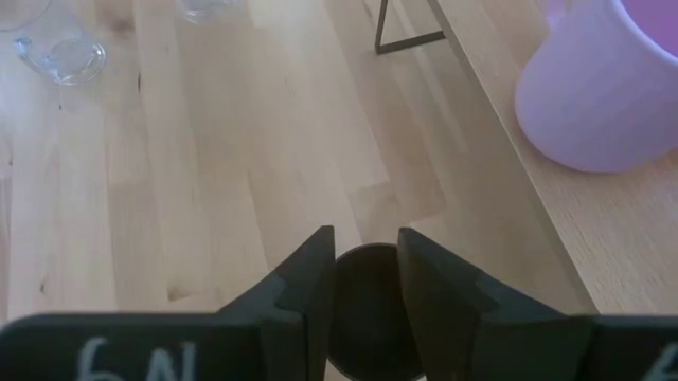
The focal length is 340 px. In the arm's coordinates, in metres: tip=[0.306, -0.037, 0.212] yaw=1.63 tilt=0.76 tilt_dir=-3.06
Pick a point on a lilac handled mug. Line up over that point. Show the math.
Lilac handled mug: at (596, 91)
Spot straight below the gripper: (362, 286)
Gap right in the picture ≈ 0.096 m
Gap up in the picture ≈ 0.068 m
Picture right, in the arm's axes = (cos(yaw), sin(yaw)) = (cos(1.63), sin(1.63)) = (-0.059, 0.998)
Picture up, in the arm's axes = (-sin(yaw), cos(yaw)) = (-0.998, -0.059)
Move = gap right × picture right + gap up × picture up = 0.096 × (-0.059, 0.998) + 0.068 × (-0.998, -0.059) = (-0.074, 0.092) m
Target = tip + move = (0.306, -0.037) + (-0.074, 0.092) = (0.232, 0.055) m
Length of the move = √((-0.074)² + 0.092²) = 0.118 m
Lined up already (within 0.02 m)? 0.118 ≥ 0.02, so no
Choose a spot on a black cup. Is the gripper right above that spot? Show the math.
Black cup: at (373, 348)
Spot straight below the gripper: (362, 286)
Gap right in the picture ≈ 0.005 m
Gap up in the picture ≈ -0.031 m
Picture right, in the arm's axes = (cos(yaw), sin(yaw)) = (cos(1.63), sin(1.63)) = (-0.059, 0.998)
Picture up, in the arm's axes = (-sin(yaw), cos(yaw)) = (-0.998, -0.059)
Move = gap right × picture right + gap up × picture up = 0.005 × (-0.059, 0.998) + (-0.031) × (-0.998, -0.059) = (0.031, 0.007) m
Target = tip + move = (0.306, -0.037) + (0.031, 0.007) = (0.337, -0.030) m
Length of the move = √(0.031² + 0.007²) = 0.032 m
Lined up (within 0.02 m)? 0.032 ≥ 0.02, so no
